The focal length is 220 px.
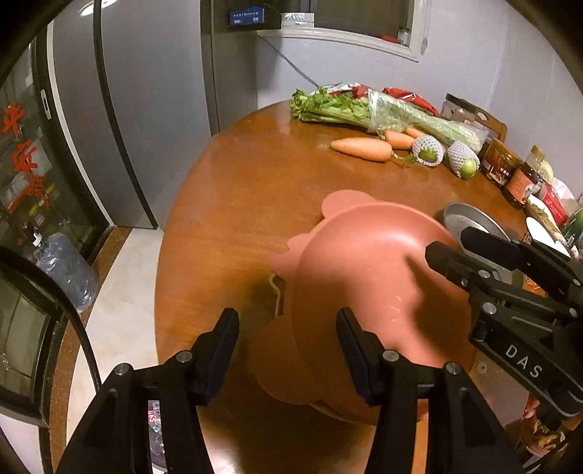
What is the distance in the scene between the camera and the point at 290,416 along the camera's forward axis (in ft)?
0.354

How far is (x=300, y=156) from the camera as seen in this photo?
284mm

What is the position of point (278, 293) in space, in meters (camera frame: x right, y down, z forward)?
(-0.006, 0.022, 0.127)

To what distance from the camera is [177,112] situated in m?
0.607

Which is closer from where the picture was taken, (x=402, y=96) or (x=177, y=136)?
(x=402, y=96)

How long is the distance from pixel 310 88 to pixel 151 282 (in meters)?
1.389

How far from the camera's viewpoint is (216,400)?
0.111 metres

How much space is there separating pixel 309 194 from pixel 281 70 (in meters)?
1.225

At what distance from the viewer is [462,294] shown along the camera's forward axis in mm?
127

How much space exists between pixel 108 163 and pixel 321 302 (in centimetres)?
124.2

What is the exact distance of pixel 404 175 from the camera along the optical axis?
27.7cm

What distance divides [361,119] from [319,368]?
1.296 ft

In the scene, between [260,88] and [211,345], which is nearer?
[211,345]

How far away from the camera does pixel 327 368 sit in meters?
0.107

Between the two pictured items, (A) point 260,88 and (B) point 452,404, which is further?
(A) point 260,88

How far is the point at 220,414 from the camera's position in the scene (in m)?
0.105

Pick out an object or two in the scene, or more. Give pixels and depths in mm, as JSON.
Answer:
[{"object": "pink bowl", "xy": [364, 277], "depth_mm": 151}, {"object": "round wooden table", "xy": [237, 190], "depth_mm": 231}]

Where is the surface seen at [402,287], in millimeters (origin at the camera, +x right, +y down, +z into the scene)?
(83, 24, 148)
